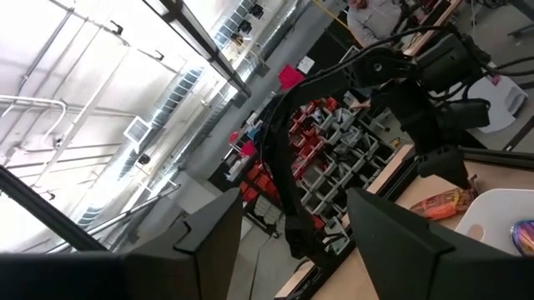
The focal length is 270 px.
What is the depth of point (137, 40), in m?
3.107
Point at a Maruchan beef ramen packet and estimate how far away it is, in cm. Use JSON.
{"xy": [449, 203], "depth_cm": 45.2}
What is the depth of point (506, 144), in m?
1.683
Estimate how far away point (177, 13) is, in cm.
206.8
